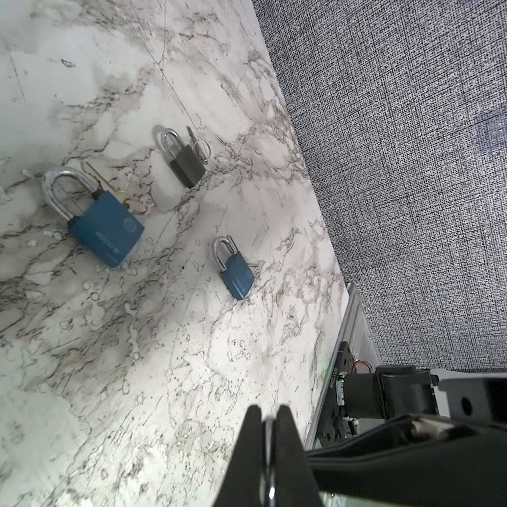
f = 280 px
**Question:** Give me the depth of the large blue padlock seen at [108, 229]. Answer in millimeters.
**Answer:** about 185 millimeters

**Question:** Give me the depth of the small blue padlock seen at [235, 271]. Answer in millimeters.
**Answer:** about 291 millimeters

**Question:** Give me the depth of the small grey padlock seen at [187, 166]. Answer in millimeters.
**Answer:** about 269 millimeters

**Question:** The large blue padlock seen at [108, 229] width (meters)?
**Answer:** about 0.034 meters

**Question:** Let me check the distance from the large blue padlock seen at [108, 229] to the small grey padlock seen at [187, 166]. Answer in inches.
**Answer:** about 4.3 inches

